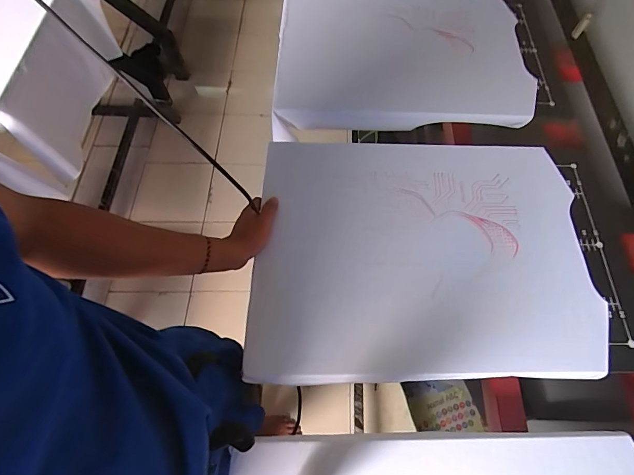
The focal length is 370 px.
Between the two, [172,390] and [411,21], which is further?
[411,21]

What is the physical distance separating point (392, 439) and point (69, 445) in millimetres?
353

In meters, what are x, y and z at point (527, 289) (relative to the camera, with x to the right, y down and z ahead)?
(0.327, 0.082, 0.538)

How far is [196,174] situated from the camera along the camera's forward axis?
1.969 m

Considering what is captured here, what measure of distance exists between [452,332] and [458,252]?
0.436 feet

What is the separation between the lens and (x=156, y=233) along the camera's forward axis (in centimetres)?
50.8

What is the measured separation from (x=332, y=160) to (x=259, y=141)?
53.09 inches

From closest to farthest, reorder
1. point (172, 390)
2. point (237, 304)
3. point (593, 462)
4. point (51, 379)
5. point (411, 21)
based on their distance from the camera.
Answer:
point (51, 379), point (172, 390), point (593, 462), point (411, 21), point (237, 304)

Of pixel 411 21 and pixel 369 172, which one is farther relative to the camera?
pixel 411 21

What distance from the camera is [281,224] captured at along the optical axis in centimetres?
62.8

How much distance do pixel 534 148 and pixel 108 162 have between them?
201.6cm

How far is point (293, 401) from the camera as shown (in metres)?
1.293

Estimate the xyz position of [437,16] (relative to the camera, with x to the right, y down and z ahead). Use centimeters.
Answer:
(29.0, -53.0, 85.5)

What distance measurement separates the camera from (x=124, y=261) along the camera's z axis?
0.491m

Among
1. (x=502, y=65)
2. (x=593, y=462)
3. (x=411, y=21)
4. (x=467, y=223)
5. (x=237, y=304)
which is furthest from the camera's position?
(x=237, y=304)

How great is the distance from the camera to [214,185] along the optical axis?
192.5 centimetres

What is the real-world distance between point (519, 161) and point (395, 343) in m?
0.408

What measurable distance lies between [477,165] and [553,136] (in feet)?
0.734

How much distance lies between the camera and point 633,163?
25.36 inches

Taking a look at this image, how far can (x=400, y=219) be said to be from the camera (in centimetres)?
61.3

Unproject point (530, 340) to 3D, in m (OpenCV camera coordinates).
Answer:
(0.312, 0.150, 0.505)

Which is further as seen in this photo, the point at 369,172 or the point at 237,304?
the point at 237,304

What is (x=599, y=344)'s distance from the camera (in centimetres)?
49.1
